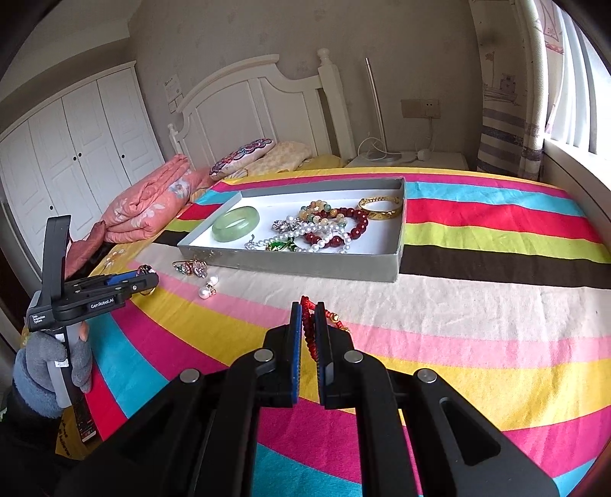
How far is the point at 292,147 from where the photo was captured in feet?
3.65

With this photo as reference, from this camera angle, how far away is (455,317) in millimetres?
151

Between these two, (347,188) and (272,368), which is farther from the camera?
(347,188)

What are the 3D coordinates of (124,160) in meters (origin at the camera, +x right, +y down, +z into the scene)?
(-1.727, -0.874, 1.604)

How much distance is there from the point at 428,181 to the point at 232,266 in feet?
1.08

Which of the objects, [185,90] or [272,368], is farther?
[185,90]

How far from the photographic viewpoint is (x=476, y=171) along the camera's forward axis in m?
0.78

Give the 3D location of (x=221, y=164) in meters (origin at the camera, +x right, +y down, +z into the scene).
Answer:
(-0.415, -0.430, 1.036)

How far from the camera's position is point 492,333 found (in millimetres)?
128

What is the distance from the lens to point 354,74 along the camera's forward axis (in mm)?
837

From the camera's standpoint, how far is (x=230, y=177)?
1.02 metres

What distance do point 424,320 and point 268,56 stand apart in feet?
4.35

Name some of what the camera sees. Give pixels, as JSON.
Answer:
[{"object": "red cord", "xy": [308, 325]}]

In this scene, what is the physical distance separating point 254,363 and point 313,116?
1.21 meters

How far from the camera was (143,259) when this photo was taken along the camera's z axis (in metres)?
0.39

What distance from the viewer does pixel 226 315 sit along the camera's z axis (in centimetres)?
21.7

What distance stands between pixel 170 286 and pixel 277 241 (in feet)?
0.54

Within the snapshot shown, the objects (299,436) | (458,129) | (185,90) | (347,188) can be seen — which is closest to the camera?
(299,436)
